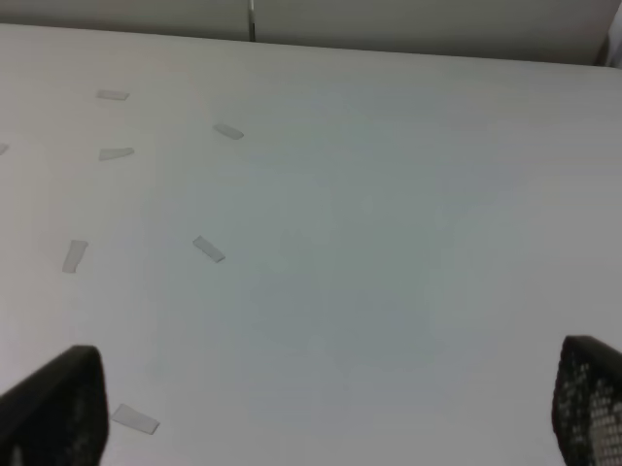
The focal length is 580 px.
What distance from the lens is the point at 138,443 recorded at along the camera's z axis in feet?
1.031

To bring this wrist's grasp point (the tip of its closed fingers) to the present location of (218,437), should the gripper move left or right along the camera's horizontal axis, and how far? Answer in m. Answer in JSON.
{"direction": "left", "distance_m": 0.054}

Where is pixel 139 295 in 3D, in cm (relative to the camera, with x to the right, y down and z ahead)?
(-11.0, 3.9, 38.2)

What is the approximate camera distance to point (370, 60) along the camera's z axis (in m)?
0.618

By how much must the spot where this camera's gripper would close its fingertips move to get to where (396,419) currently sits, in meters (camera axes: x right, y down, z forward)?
(0.044, 0.072, 0.209)

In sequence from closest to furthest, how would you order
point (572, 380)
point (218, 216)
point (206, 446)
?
point (572, 380) < point (206, 446) < point (218, 216)

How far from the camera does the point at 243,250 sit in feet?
1.349

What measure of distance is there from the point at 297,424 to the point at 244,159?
0.773 ft

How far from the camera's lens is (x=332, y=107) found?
1.808 ft

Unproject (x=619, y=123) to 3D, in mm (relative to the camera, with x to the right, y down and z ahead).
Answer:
(291, -105, 555)

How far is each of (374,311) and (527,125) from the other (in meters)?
0.275

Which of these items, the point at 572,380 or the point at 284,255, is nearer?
the point at 572,380

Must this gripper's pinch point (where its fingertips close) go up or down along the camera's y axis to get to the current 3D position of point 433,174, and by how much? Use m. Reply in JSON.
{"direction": "up", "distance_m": 0.082}

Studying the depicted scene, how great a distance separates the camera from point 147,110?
0.530 meters

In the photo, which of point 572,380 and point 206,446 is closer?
point 572,380

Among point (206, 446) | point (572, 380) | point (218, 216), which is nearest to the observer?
point (572, 380)

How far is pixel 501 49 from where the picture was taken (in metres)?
0.657

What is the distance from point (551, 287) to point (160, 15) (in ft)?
1.604

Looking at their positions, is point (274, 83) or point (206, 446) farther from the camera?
point (274, 83)

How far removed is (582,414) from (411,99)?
0.489 m

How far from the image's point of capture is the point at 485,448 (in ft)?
1.044

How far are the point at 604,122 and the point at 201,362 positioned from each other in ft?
1.436

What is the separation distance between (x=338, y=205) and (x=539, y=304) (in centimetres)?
15.9

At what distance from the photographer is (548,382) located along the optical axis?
0.356 m

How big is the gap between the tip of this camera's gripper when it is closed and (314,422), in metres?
0.220

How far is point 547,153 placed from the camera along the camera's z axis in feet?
1.689

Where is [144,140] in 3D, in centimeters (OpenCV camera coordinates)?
(-13.9, -8.1, 49.7)
